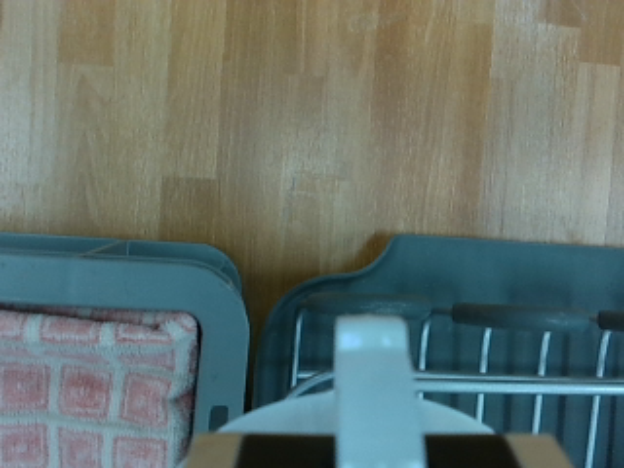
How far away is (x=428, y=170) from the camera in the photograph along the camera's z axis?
1.090ft

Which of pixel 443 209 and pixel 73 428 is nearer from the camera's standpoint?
pixel 73 428

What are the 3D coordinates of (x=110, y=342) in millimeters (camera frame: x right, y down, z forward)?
(-67, 35, 191)

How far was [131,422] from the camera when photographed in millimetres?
209

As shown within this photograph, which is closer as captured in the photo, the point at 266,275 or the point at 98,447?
the point at 98,447

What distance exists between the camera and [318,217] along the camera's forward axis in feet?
1.062

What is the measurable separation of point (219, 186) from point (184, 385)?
0.130m

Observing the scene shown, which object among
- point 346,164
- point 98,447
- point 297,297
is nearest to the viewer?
point 98,447

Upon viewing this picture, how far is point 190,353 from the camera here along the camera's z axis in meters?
0.204

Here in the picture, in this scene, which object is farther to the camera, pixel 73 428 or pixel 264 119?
pixel 264 119

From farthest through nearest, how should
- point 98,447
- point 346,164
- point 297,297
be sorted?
point 346,164 > point 297,297 > point 98,447

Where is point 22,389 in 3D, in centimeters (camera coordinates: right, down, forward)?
(-10.5, 5.5, 21.0)

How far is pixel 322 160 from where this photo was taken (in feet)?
1.059

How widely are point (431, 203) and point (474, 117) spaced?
0.176ft

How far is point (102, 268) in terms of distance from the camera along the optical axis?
0.636 feet

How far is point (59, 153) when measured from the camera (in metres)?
0.302

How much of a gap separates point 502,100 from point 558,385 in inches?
6.88

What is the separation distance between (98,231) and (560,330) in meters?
0.223

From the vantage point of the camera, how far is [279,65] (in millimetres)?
317

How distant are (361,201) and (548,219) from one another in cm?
11.0

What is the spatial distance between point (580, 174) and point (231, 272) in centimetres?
20.7

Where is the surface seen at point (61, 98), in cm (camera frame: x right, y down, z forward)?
(-13.0, -6.7, 30.1)

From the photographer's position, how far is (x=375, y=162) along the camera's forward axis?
32.7cm
